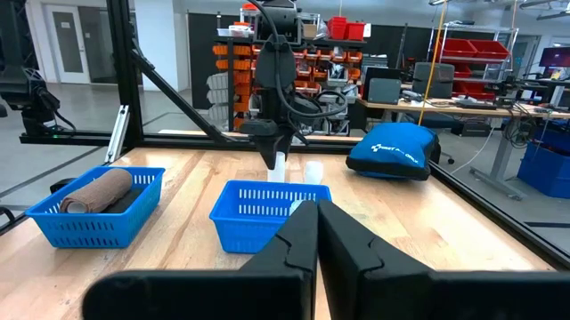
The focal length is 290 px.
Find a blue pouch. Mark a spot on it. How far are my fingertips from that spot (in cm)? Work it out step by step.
Where the fingertips would meet: at (313, 211), depth ≈ 10.9 cm
Blue pouch: at (390, 155), depth ≈ 57.9 cm
Ahead = object depth − fingertip depth = 57.9 − 10.9 = 47.0 cm
Right of the fingertips ≈ 20.0 cm
Down from the fingertips ≈ -3.2 cm
Distance = √(ahead² + right² + down²) = √(47.0² + 20.0² + (-3.2)²) = 51.2 cm
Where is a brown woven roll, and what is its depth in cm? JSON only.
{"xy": [92, 198], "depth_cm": 34.4}
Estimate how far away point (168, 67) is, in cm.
408.3
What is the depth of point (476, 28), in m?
3.550
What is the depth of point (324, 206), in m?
0.098
